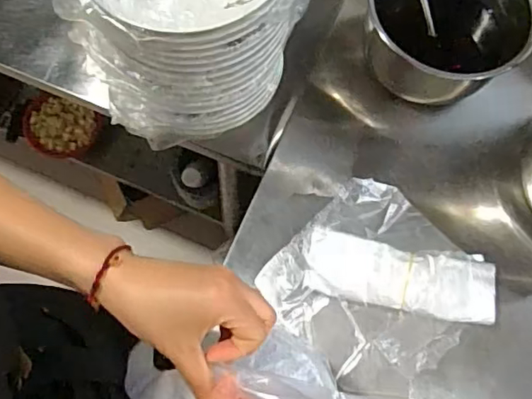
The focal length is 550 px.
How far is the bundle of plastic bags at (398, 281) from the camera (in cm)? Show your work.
Edges: (304, 258), (496, 292)
Actual size ≈ 21.5 cm
Apparent size = sqrt((496 - 304)^2 + (292 - 258)^2) = 195 px
Depth = focal length * actual size / apparent size = 550 * 21.5 / 195 = 60.6 cm
